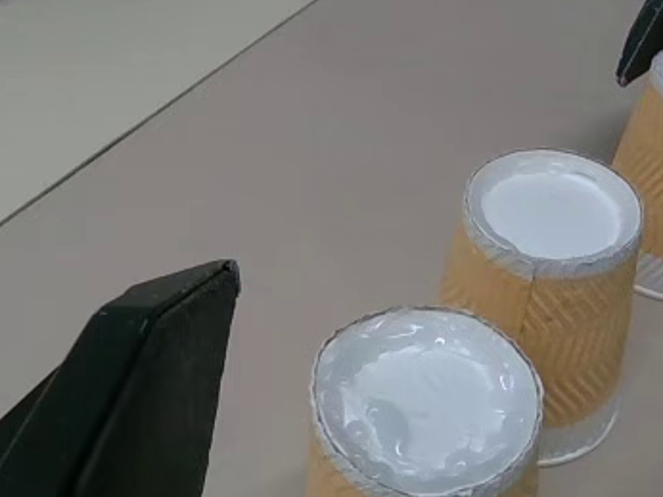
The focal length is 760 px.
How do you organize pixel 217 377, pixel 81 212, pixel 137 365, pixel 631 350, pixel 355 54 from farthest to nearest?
pixel 355 54, pixel 81 212, pixel 631 350, pixel 217 377, pixel 137 365

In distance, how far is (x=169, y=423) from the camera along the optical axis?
0.08m

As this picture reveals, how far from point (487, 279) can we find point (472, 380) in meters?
0.05

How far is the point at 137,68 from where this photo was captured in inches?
16.71

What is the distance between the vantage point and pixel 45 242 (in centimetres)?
32.8

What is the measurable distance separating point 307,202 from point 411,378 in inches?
6.90

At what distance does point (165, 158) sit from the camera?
0.36 metres

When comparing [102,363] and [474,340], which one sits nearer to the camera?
[102,363]

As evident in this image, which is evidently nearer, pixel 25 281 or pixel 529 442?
pixel 529 442

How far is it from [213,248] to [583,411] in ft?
0.54

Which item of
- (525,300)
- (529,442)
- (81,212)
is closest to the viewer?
(529,442)

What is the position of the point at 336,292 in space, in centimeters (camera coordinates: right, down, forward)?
(0.3, 1.7, 29.7)

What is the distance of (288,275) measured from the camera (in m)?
0.31

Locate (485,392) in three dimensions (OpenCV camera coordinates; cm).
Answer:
(3.5, 3.2, 16.7)

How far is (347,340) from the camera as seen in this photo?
0.18 meters

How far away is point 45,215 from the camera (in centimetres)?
34.0

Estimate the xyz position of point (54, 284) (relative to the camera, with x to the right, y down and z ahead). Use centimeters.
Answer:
(-10.7, 1.4, 30.9)

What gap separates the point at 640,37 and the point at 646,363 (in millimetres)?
133

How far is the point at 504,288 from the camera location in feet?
0.68

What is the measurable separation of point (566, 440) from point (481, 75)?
23.3 cm

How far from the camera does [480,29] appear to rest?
1.457ft

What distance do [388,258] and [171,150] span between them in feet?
0.41

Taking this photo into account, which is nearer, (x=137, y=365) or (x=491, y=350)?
(x=137, y=365)
